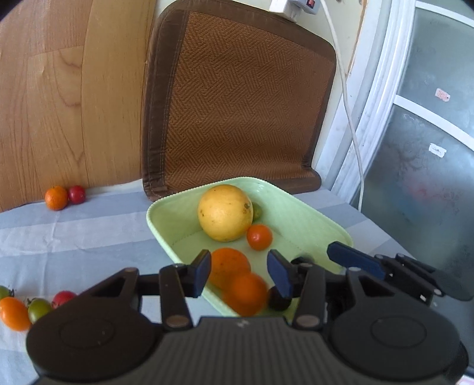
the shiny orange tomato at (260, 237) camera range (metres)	0.241
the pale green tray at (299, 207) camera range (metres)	0.274
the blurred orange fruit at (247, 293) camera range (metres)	0.163
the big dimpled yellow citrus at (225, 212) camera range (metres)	0.223
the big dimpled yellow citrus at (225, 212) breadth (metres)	0.061
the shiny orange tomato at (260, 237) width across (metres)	0.030
